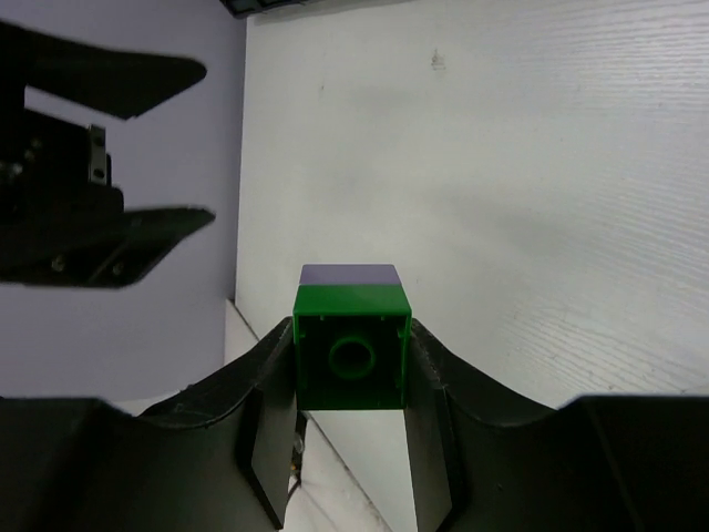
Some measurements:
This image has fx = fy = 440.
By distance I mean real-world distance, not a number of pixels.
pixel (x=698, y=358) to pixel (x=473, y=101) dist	20.8cm.
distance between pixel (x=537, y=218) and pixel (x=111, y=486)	27.5cm.
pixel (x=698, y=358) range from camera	20.4cm.
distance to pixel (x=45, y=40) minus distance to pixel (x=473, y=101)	-11.2cm.
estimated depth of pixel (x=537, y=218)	27.3cm.
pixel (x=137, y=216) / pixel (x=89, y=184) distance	7.4cm.
